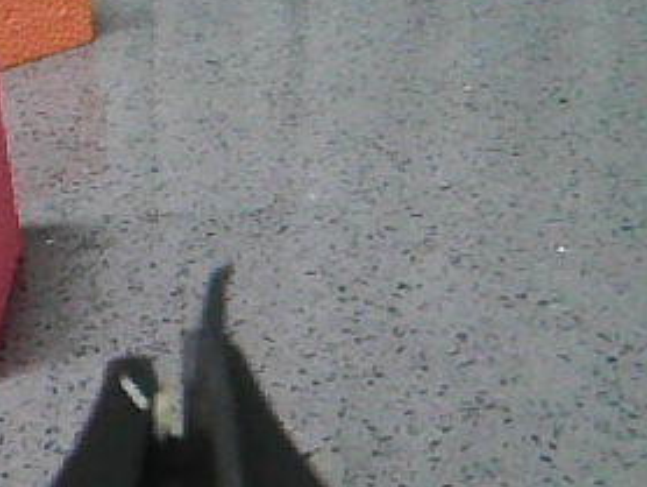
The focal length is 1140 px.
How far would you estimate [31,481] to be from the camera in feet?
0.778

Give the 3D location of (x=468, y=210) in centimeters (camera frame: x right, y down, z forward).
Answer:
(4.0, -0.9, 33.0)

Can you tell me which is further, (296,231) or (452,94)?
(452,94)

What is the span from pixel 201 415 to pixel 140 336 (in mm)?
184

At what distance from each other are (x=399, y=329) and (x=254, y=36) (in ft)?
0.665

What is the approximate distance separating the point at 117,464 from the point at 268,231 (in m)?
0.231

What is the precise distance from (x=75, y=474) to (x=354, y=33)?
376mm

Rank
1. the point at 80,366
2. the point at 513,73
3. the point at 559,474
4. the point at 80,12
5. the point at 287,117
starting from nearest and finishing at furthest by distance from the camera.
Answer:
the point at 559,474 < the point at 80,366 < the point at 287,117 < the point at 513,73 < the point at 80,12

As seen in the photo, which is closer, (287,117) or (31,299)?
(31,299)

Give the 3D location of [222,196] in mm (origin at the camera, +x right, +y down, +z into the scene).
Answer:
(-30, -13, 338)

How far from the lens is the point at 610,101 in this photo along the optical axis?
39.0 centimetres

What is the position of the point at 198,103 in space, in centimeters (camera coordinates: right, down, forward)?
(-4.3, -4.8, 39.5)

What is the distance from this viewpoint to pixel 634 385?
0.265m

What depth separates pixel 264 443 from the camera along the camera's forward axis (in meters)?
0.095

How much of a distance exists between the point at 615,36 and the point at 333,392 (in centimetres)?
23.2

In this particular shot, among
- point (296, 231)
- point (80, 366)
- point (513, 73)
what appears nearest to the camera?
point (80, 366)

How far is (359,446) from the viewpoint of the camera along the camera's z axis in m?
0.248

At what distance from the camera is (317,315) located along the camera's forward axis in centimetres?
28.7

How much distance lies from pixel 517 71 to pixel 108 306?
189 millimetres

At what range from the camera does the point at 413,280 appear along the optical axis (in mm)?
300

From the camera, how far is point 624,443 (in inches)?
9.82

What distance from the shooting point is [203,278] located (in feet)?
0.990

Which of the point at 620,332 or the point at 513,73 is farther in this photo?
the point at 513,73
